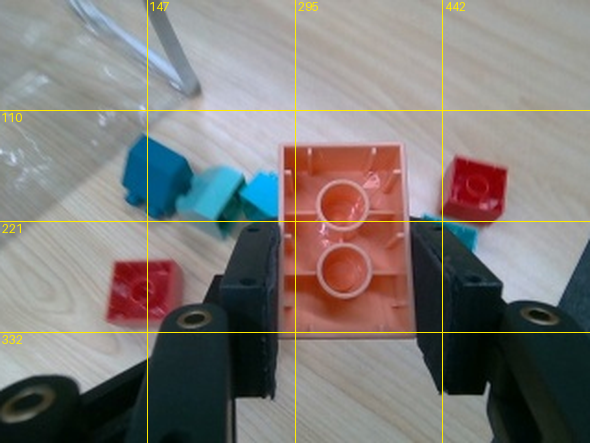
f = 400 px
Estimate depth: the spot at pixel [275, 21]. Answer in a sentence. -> In this image, the depth of the spot at pixel [275, 21] is roughly 12.1 in.
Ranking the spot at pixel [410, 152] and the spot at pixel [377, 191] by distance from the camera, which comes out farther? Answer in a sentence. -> Comparing the spot at pixel [377, 191] and the spot at pixel [410, 152], the more distant object is the spot at pixel [410, 152].
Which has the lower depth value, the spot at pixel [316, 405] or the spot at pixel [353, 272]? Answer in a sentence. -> Comparing the spot at pixel [316, 405] and the spot at pixel [353, 272], the smaller distance from the camera belongs to the spot at pixel [353, 272].
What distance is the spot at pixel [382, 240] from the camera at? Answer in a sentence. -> The spot at pixel [382, 240] is at a depth of 4.3 in.
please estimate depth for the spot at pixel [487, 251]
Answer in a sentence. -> Measured from the camera, the spot at pixel [487, 251] is 9.2 in away.
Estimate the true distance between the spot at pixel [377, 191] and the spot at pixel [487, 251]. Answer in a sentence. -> The spot at pixel [377, 191] and the spot at pixel [487, 251] sit about 5.9 in from each other.
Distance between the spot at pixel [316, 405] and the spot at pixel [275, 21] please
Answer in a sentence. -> Between the spot at pixel [316, 405] and the spot at pixel [275, 21], the distance is 10.6 in.
